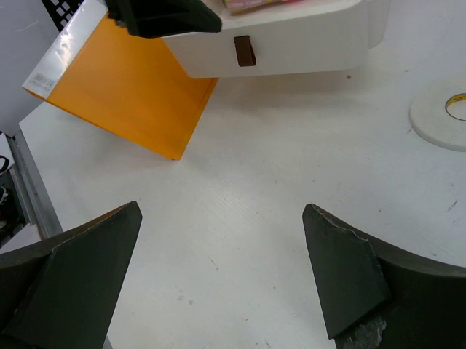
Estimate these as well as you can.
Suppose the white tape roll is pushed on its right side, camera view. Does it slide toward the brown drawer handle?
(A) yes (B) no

A

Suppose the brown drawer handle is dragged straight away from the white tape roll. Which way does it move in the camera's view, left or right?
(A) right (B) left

B

